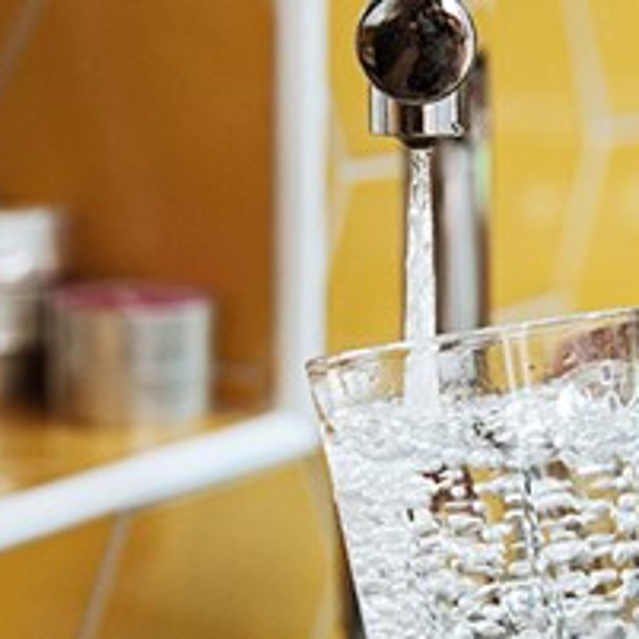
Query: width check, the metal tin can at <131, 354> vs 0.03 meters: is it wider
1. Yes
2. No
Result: 1.
